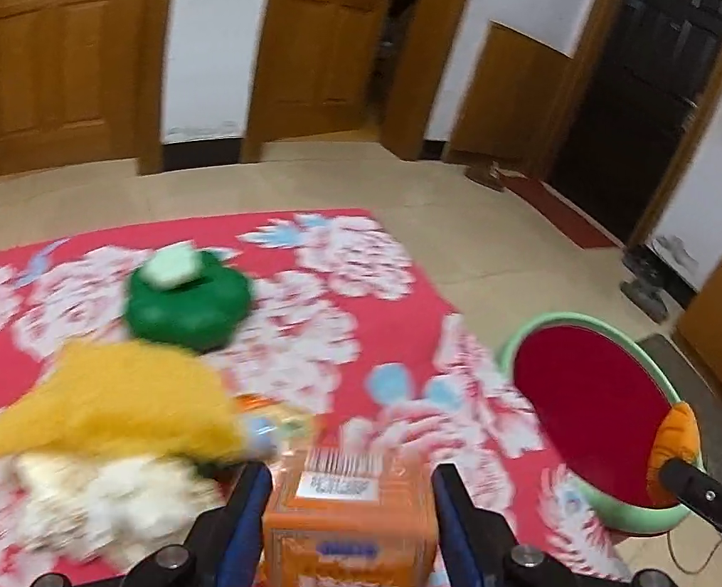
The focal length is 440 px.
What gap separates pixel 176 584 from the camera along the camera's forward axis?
60 millimetres

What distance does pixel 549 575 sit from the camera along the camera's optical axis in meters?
0.062

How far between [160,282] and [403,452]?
0.621 feet

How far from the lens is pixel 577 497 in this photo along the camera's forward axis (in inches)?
9.60

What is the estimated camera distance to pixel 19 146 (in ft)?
4.647

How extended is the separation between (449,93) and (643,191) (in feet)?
4.115

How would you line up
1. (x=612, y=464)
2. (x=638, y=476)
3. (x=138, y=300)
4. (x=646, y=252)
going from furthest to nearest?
(x=646, y=252), (x=612, y=464), (x=638, y=476), (x=138, y=300)

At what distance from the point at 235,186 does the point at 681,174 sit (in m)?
2.217

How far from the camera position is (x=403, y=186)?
2005mm

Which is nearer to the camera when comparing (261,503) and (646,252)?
(261,503)

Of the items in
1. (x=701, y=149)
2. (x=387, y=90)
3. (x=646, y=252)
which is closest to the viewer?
(x=701, y=149)

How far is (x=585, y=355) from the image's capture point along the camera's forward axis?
44.4 centimetres

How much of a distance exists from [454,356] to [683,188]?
233.5cm

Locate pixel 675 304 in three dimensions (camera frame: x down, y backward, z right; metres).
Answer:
(-0.008, -1.894, 1.667)

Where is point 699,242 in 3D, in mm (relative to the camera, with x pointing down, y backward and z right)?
(-350, -1797, 1775)

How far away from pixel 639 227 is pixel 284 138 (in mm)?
2008

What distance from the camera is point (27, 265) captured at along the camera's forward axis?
0.992 feet

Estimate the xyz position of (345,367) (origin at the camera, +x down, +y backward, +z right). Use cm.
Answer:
(5.0, -29.2, -1.1)

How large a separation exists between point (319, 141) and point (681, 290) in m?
2.118

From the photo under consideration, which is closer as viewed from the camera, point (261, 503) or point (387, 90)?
point (261, 503)

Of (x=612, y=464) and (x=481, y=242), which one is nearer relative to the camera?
(x=612, y=464)

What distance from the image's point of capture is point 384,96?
261.7 cm

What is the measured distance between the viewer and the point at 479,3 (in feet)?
5.923
